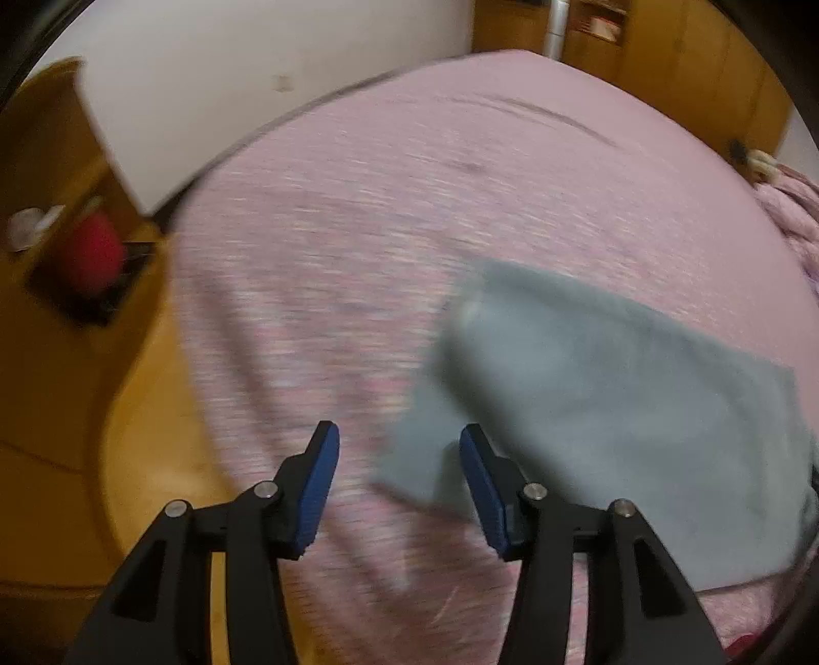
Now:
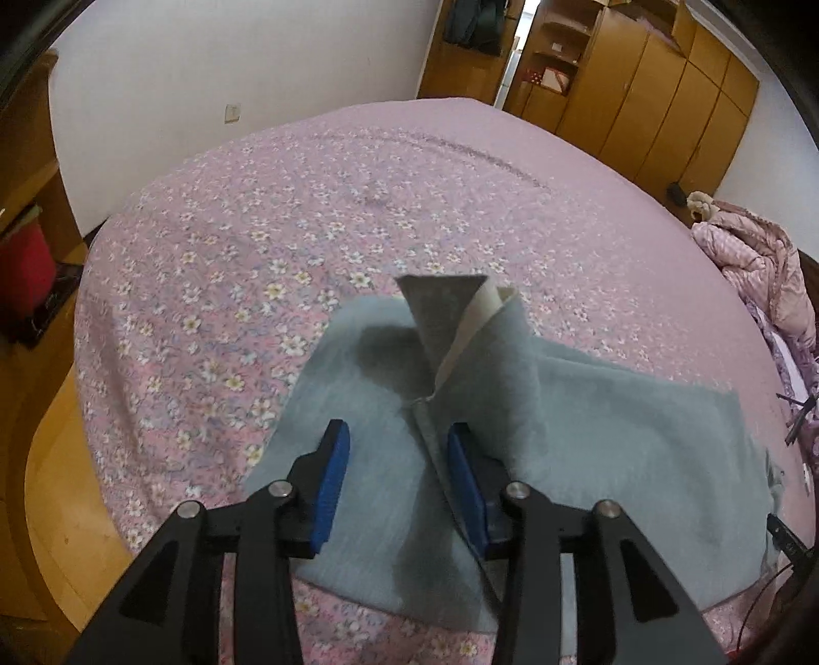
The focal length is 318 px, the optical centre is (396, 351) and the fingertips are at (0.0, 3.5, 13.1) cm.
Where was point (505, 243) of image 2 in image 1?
[594, 208]
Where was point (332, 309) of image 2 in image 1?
[458, 271]
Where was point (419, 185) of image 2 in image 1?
[508, 150]
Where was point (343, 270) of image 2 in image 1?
[461, 235]
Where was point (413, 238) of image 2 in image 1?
[518, 204]
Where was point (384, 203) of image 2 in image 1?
[482, 169]
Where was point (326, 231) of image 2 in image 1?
[435, 197]
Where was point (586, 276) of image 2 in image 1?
[666, 242]
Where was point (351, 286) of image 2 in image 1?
[472, 251]
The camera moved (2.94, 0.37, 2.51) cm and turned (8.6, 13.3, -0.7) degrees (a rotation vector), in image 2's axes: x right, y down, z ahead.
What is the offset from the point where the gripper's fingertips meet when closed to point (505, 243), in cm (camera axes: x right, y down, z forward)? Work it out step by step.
Same point in image 1: (594, 208)
Lens distortion: too large to triangulate
Depth ~ 26.1 cm
Right of the camera ~ 9.8 cm
Down from the camera ~ -9.7 cm
Offset = (right, down, depth) - fingertips = (9.8, -9.7, 26.1) - (0.0, 3.5, 13.1) = (9.8, -13.2, 13.0) cm
Between the fingers? no
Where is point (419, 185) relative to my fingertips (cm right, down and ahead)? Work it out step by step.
Same point in image 1: (508, 150)
Lens distortion: too large to triangulate
Depth ~ 29.5 cm
Right of the camera ~ 2.4 cm
Down from the camera ~ -17.1 cm
Offset = (right, down, depth) - fingertips = (2.4, -17.1, 29.5) - (0.0, 3.5, 13.1) = (2.4, -20.6, 16.4) cm
Between the fingers? no
